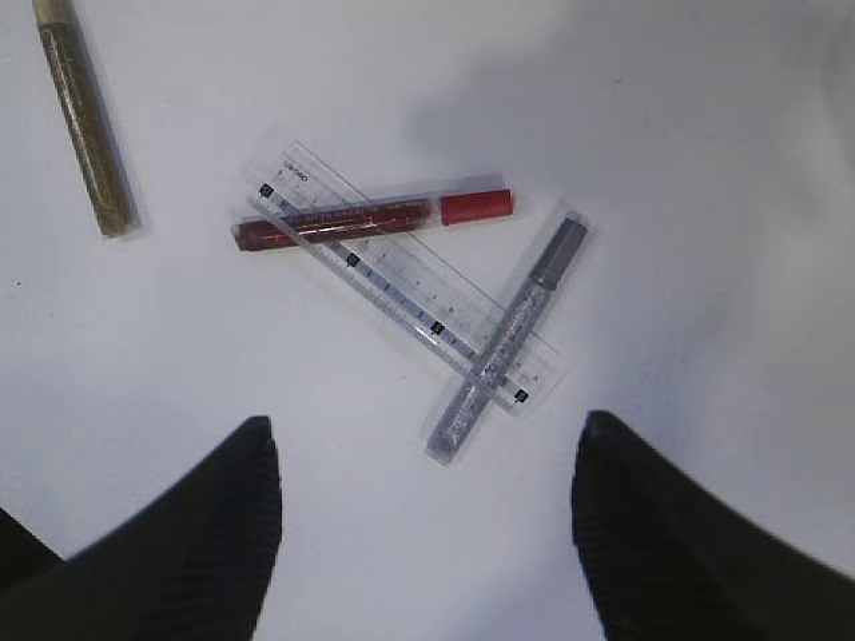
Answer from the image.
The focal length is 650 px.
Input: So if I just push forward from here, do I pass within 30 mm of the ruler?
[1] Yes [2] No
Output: 2
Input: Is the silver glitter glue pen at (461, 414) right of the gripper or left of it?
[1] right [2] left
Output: 1
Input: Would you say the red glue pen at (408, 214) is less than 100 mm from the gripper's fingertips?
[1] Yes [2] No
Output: 2
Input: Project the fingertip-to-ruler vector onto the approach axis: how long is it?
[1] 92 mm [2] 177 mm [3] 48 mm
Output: 2
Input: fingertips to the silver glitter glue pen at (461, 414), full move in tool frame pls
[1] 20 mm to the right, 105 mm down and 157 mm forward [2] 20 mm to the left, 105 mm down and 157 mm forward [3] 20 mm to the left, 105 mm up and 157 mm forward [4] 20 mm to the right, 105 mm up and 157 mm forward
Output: 1
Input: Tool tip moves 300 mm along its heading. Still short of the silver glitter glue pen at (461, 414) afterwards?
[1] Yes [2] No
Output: 2
